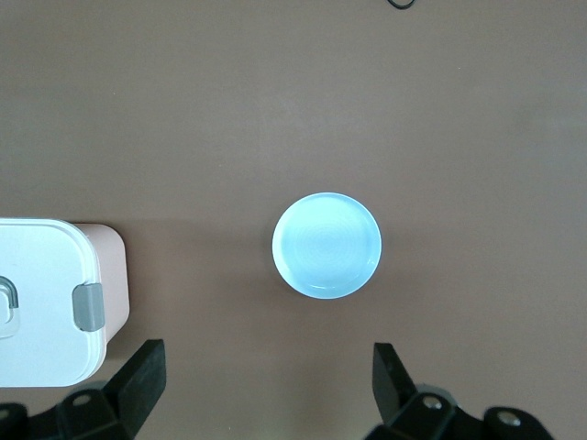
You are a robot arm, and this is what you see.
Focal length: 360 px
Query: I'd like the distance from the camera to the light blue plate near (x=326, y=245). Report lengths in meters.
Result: 0.61 meters.
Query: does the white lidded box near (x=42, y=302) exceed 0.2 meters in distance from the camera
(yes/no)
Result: Yes.
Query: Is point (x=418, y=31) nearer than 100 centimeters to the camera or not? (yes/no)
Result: Yes.
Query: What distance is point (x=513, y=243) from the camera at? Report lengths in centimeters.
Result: 61 centimeters.
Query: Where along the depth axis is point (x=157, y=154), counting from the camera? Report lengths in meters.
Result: 0.61 meters.
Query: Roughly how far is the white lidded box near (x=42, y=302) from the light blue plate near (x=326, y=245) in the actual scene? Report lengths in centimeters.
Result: 42 centimeters.
